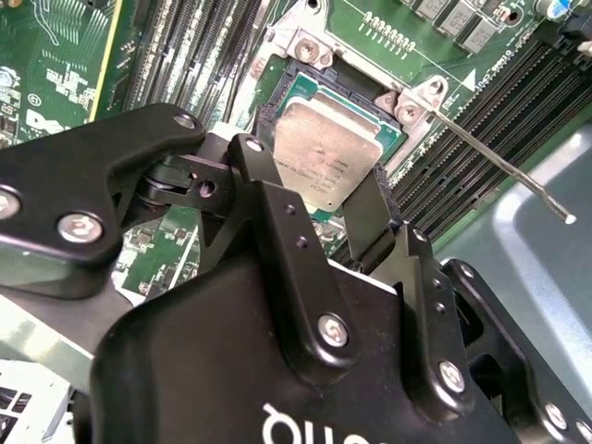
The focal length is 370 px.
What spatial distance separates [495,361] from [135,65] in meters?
0.155

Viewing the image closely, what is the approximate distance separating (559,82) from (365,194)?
8.4cm

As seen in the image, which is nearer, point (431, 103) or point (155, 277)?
point (431, 103)

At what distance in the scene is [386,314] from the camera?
0.089 metres

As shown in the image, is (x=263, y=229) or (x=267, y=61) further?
(x=267, y=61)

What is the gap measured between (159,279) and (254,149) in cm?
13.8

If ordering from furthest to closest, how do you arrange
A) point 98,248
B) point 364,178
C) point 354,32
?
point 364,178
point 354,32
point 98,248

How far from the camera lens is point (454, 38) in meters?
0.130

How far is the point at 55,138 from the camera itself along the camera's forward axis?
75 mm

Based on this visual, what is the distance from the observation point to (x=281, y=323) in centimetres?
6.9

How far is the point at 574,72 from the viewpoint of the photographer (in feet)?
0.439

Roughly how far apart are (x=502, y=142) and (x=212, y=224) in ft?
0.413

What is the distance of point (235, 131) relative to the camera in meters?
0.130

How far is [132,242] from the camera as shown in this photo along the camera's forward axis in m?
0.200

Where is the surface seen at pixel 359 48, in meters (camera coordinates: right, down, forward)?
(0.024, -0.063, 0.133)

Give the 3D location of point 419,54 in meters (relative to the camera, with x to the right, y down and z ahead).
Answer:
(0.046, -0.061, 0.134)

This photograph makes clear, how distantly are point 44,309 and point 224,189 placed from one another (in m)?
0.061

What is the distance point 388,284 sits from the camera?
0.359ft

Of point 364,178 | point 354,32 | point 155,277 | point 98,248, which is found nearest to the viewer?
point 98,248

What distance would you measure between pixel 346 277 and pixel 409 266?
0.025m

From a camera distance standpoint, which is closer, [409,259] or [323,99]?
[409,259]

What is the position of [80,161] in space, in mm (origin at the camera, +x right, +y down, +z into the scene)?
(-43, -12, 74)

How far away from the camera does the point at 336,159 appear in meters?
0.149
